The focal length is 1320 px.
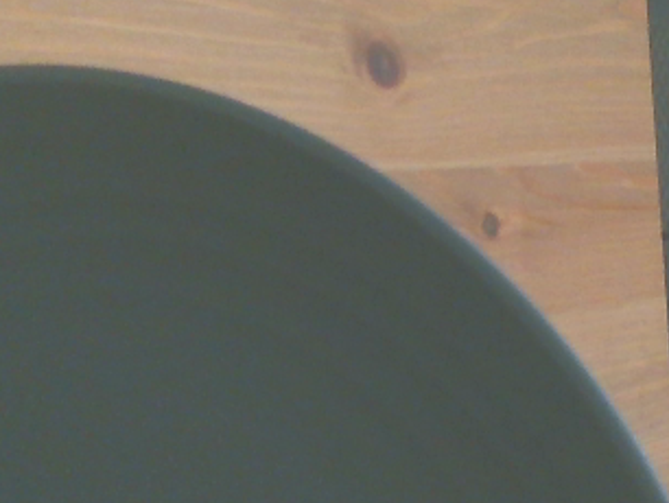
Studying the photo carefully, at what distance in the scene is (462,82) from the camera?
383 millimetres

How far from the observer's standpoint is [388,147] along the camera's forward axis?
0.36 m

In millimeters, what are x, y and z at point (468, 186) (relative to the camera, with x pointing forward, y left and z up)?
(384, -39, 19)

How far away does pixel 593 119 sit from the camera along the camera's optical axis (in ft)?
1.39

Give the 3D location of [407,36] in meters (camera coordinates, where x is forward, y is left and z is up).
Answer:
(0.370, -0.020, 0.060)

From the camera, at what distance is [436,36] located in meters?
0.38

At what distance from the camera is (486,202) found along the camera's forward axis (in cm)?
38.8

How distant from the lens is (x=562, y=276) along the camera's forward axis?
0.41 metres

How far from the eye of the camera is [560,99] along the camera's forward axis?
41.3 cm

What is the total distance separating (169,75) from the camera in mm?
317

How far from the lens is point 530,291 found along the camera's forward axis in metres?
0.40

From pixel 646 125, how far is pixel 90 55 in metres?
0.21

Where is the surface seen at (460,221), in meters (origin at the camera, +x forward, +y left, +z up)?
(0.381, -0.036, 0.009)

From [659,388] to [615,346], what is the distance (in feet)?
0.09
